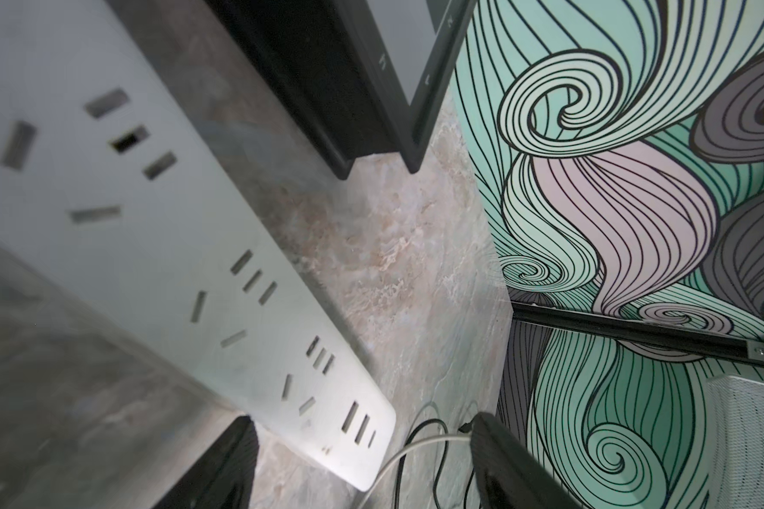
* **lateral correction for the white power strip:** left
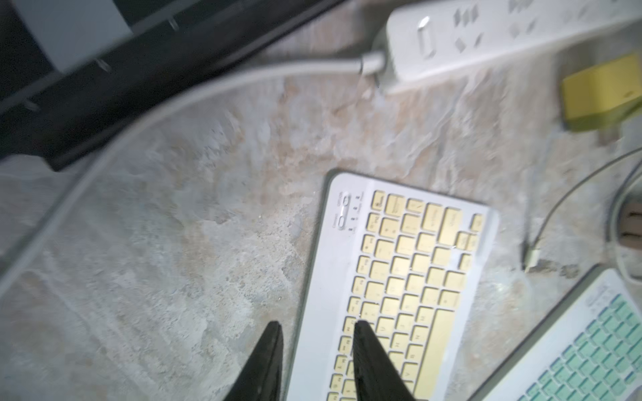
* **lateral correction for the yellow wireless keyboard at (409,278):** right
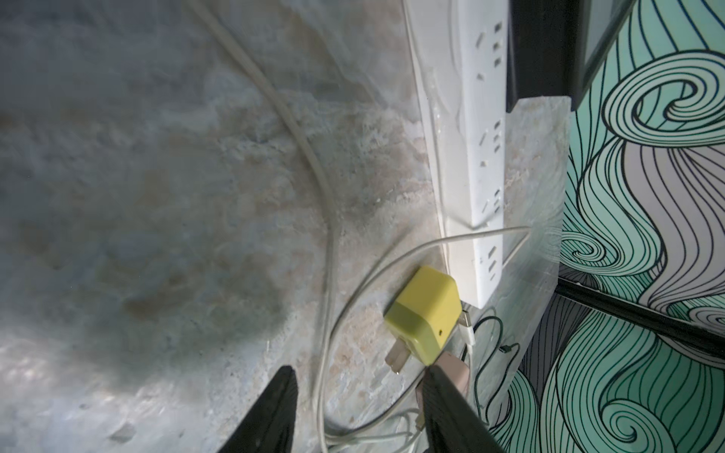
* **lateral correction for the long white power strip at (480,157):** right
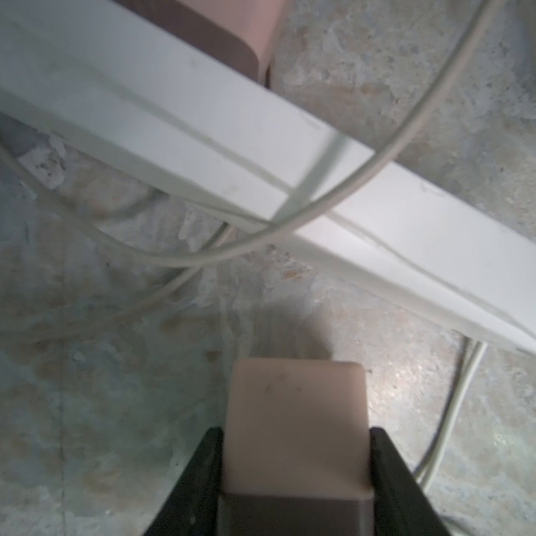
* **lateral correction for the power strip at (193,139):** left
